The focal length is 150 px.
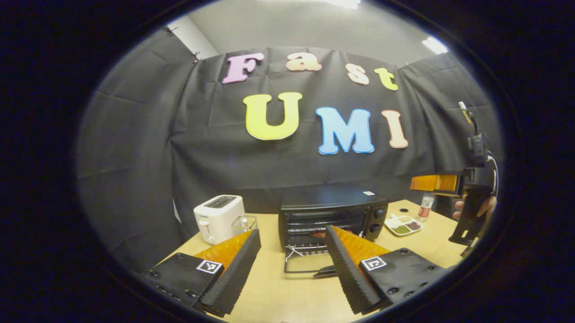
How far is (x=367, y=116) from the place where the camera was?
30.83 inches

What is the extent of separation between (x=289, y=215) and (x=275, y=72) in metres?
1.00

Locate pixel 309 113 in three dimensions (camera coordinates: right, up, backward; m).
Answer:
(0.130, 0.348, -0.807)

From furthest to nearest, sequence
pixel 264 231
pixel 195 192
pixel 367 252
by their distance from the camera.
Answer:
pixel 195 192 > pixel 264 231 > pixel 367 252

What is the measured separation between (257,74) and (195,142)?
0.67 metres

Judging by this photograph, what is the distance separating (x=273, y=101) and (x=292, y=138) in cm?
29.8

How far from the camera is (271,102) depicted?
0.80 metres

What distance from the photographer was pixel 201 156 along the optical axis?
0.74 meters

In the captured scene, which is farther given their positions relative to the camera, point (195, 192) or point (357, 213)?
point (195, 192)

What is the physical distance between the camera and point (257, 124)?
781 millimetres

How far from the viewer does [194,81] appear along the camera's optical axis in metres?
0.74

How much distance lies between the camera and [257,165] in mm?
779

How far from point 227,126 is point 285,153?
0.39m

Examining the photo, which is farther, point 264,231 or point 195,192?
point 195,192

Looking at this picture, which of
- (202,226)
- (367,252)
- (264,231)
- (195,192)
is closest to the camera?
(367,252)

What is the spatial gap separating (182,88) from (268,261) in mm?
1293

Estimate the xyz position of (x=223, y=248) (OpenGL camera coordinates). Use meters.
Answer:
(-0.054, -0.082, -0.094)

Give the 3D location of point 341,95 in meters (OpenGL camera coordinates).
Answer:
(0.357, 0.518, -0.801)

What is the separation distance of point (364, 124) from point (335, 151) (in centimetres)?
29.2

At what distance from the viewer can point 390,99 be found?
0.79 metres

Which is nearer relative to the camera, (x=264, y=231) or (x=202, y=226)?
(x=202, y=226)

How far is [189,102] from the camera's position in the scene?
73.4cm

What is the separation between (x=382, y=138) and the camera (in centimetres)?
78.8
